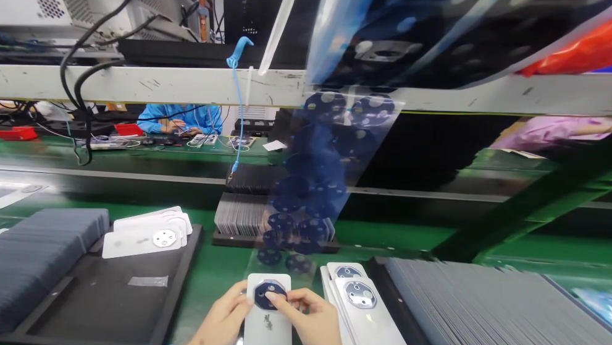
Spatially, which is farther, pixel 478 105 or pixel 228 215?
pixel 228 215

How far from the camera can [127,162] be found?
883 mm

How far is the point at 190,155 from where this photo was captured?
39.43 inches

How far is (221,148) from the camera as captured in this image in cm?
102.9

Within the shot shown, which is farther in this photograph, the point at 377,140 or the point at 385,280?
the point at 385,280

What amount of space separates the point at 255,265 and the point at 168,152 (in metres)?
0.94

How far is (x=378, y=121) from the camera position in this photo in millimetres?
302

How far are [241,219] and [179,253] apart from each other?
0.560 feet

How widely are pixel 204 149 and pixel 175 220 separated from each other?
2.338 ft

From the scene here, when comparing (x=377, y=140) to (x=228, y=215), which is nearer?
(x=377, y=140)

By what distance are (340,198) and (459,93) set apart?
0.708ft

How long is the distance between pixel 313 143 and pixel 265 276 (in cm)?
28.6

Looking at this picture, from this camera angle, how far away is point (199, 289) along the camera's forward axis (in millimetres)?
322

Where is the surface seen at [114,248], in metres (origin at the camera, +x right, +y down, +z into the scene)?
(-0.413, 0.224, 0.315)

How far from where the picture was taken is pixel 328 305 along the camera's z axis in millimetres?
290

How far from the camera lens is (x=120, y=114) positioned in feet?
4.06

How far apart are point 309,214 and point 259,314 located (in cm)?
22.0

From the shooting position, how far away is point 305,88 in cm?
27.2

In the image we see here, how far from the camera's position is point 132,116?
125.6 centimetres

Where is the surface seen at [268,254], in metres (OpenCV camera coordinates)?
(-0.072, 0.218, 0.377)

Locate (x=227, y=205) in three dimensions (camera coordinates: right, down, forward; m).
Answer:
(-0.199, 0.114, 0.475)
